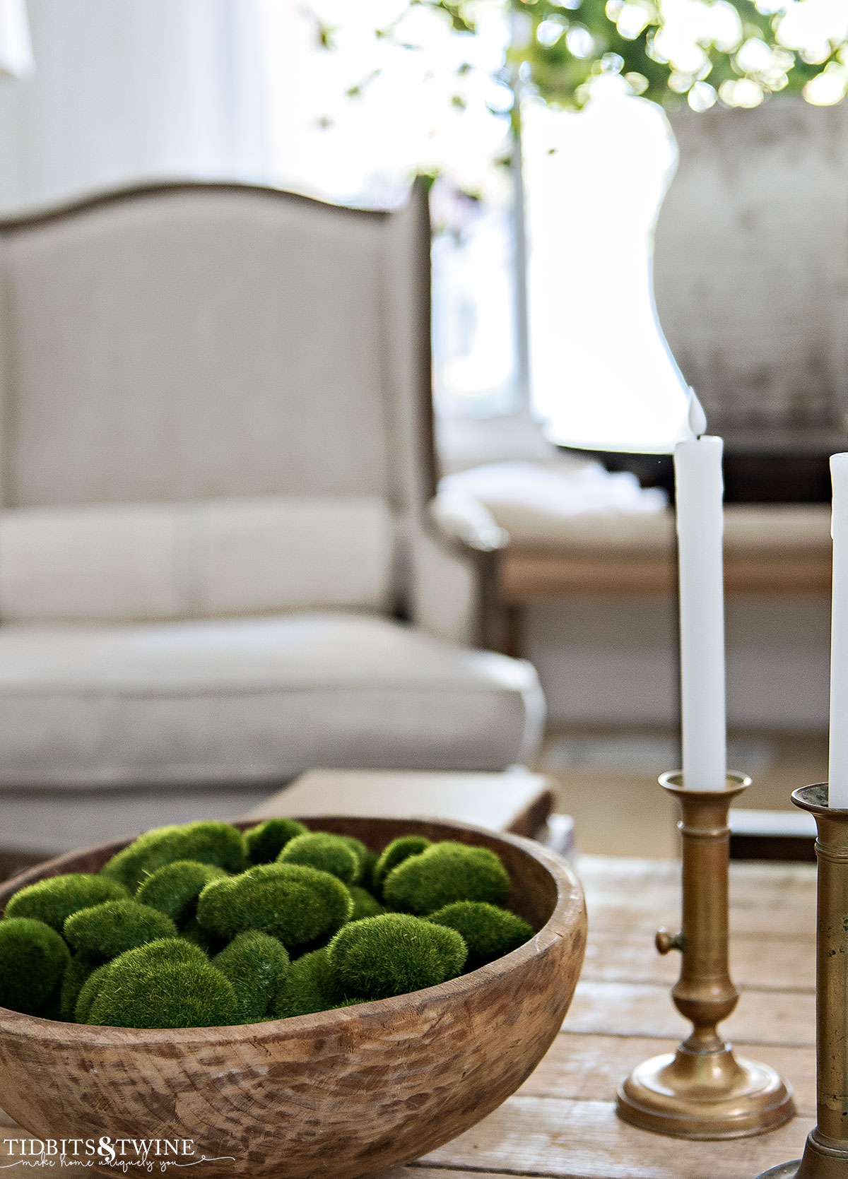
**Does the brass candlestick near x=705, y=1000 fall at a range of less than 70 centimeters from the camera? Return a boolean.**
false

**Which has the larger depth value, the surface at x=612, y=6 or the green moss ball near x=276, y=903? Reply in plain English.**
It would be the surface at x=612, y=6.

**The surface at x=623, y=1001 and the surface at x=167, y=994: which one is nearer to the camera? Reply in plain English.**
It looks like the surface at x=167, y=994 is nearer.

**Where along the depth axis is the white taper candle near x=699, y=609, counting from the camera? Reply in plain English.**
I'd say 104.7 centimeters.

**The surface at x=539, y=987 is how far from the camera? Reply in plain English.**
98.8 centimeters.

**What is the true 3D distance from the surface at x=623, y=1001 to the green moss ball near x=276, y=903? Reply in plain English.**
I get 27.4 centimeters.

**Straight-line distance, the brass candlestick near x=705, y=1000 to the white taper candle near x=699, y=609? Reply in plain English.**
Straight line: 21.9 centimeters.

